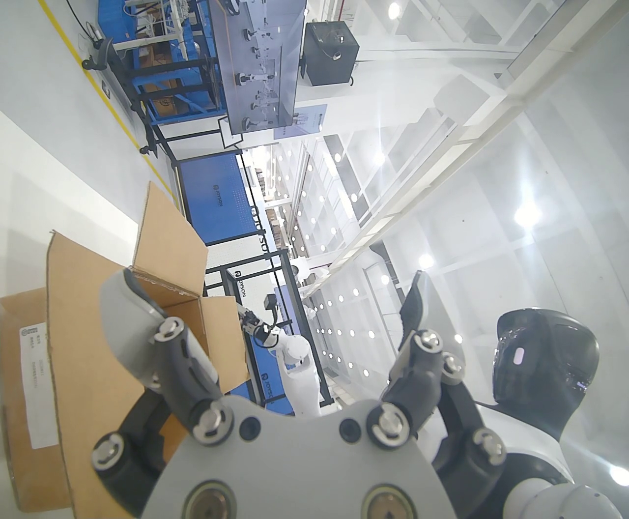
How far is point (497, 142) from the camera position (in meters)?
3.809

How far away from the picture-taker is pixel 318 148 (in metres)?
5.551

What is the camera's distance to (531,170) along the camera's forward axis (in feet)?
11.510

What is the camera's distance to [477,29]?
2740mm

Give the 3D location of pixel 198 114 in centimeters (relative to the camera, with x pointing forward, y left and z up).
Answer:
(287.4, 127.8, 187.3)

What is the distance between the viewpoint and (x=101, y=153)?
5.612 ft

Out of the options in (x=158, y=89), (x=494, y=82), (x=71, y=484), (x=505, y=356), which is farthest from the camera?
(x=494, y=82)

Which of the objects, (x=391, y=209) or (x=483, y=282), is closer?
(x=483, y=282)

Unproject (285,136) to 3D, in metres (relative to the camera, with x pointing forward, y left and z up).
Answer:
(3.629, 0.230, 1.989)

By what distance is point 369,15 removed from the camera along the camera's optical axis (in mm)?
3129

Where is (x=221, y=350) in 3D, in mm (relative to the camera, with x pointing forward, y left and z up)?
(564, 191, -208)

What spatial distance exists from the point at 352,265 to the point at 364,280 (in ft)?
1.858

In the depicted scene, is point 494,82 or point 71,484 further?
point 494,82

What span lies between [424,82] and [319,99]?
1.583 m

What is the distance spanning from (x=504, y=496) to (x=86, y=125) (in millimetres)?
2586

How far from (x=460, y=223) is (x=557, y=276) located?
65.00 inches

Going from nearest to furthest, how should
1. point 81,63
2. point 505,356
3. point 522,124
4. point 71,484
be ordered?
point 71,484 → point 505,356 → point 81,63 → point 522,124

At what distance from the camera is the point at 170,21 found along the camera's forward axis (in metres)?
2.156

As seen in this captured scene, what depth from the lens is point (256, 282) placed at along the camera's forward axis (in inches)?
137.35

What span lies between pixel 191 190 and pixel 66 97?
2.356 m

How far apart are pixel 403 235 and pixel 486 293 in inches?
75.42

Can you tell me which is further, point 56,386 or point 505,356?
point 505,356

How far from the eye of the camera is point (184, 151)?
3.604 metres
